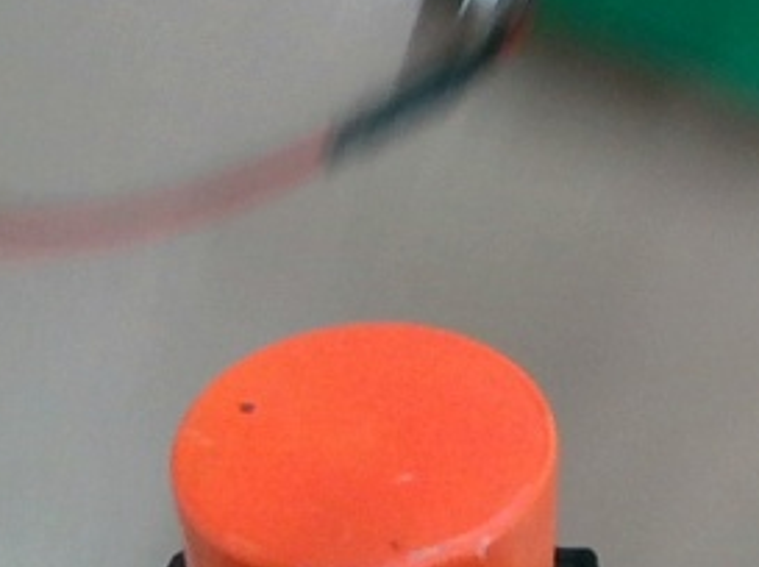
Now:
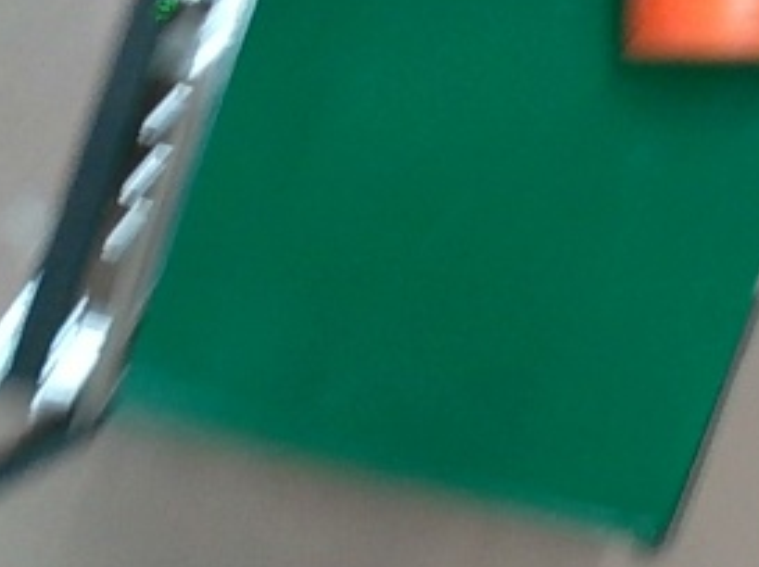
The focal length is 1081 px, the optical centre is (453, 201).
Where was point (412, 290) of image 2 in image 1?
out of view
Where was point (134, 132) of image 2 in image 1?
out of view
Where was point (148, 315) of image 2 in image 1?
out of view
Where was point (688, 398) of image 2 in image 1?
out of view
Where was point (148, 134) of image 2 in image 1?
out of view
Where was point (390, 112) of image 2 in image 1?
out of view
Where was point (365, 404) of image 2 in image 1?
out of view
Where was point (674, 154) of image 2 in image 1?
out of view
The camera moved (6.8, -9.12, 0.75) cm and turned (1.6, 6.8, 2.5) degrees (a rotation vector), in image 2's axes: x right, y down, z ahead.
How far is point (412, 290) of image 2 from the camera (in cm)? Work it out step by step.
In image 1: out of view, so can't triangulate
Depth: about 26.8 cm
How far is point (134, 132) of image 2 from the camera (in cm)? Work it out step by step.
In image 1: out of view, so can't triangulate
Depth: about 26.1 cm
